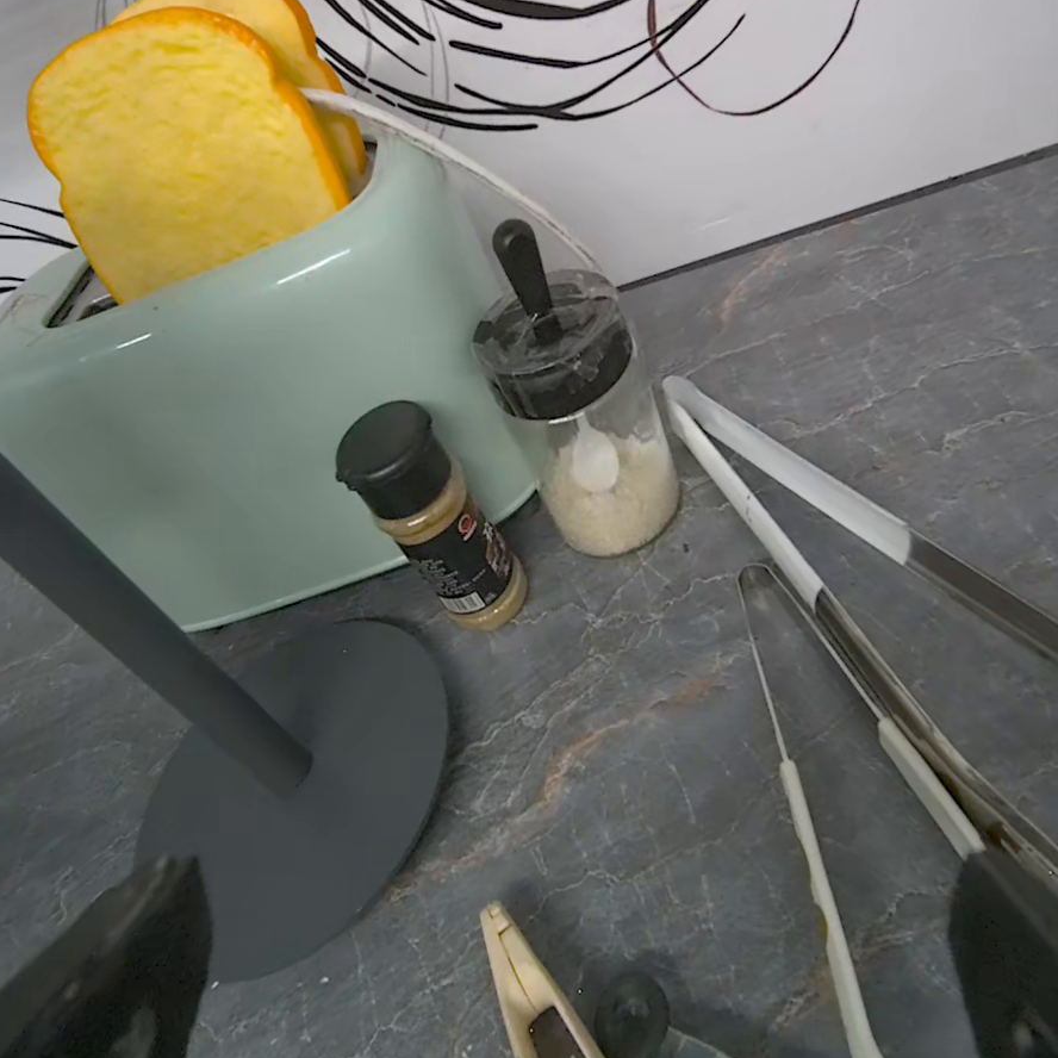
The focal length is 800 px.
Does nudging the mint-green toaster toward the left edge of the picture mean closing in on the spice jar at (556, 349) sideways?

No

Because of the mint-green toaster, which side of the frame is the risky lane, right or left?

Left

